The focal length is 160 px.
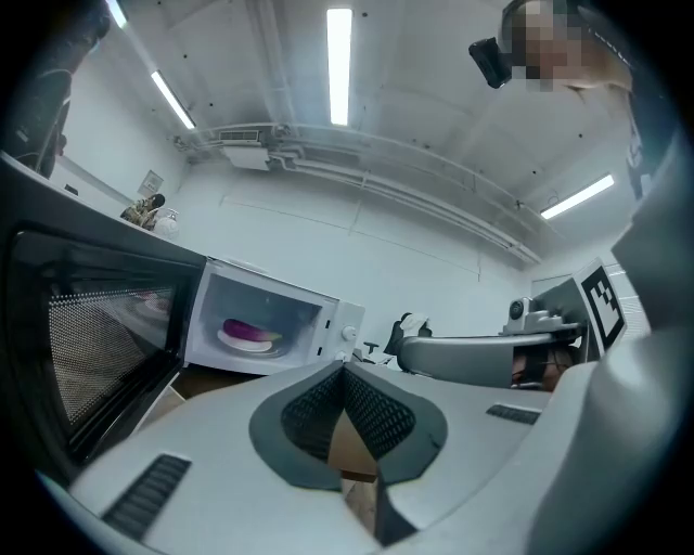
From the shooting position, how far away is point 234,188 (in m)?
2.62

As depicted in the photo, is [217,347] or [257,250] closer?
[217,347]

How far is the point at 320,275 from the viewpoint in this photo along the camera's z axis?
240.8cm

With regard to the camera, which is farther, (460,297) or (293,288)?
(460,297)

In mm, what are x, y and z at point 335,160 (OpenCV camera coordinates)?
(-189, -1940, 2373)

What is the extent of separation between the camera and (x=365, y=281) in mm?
2420

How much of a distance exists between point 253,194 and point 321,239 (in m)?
1.64

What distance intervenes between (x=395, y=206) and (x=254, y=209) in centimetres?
248.2

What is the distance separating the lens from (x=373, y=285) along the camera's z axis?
2.41 m

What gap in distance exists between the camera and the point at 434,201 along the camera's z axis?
2106 millimetres

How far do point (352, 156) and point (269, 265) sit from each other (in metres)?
2.23

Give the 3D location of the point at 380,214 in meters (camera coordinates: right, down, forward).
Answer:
(0.554, -1.072, 2.615)

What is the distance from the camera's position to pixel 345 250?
97.97 inches

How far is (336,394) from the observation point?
0.304 feet

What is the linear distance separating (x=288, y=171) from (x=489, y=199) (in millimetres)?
3692

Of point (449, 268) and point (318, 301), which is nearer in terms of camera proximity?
point (318, 301)

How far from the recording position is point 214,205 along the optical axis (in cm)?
253.3

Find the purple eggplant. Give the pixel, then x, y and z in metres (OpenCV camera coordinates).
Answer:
(247,330), at (-0.269, 0.142, 0.394)
